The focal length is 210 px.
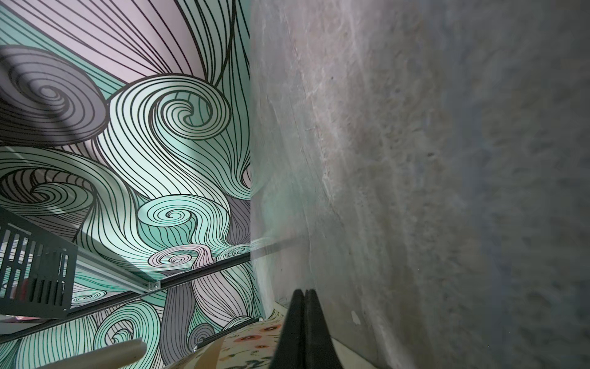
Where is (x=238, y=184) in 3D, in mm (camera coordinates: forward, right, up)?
(498, -149, -4)

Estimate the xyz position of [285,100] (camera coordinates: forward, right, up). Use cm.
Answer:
(15.6, -1.1, 5.8)

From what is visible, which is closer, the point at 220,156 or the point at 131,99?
the point at 131,99

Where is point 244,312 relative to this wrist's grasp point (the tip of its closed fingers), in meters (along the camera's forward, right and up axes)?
(0.701, -0.216, -0.416)

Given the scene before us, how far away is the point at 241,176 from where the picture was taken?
1.568ft

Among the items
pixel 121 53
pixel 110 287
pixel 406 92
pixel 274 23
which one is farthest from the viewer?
pixel 110 287

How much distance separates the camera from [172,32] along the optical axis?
0.237m

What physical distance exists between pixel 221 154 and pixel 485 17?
0.416m

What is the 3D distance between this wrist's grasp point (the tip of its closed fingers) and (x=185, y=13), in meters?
0.292

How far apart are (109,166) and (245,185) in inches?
9.82

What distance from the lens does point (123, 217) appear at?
18.02 inches

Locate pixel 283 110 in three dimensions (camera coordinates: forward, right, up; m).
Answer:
(0.163, -0.013, 0.053)

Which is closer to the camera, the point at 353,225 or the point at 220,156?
the point at 353,225

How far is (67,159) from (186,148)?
16.1 centimetres

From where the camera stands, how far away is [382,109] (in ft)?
0.236

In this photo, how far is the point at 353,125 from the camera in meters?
0.088

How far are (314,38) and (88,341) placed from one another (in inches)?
41.79

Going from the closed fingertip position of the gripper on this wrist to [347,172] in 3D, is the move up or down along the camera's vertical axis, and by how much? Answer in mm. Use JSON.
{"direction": "up", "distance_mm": 55}

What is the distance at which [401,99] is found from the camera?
0.064 m

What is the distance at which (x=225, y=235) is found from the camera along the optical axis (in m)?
0.705

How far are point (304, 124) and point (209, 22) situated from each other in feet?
0.690

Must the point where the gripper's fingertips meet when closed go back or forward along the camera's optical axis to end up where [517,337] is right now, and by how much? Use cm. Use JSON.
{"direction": "back", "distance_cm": 5.0}

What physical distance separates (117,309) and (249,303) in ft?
1.507

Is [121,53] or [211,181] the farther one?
[211,181]

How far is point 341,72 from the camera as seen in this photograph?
0.089 meters

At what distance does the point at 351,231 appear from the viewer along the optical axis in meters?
0.101

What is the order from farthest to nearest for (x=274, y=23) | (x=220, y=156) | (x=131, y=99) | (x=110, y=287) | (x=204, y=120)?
(x=110, y=287)
(x=220, y=156)
(x=204, y=120)
(x=131, y=99)
(x=274, y=23)
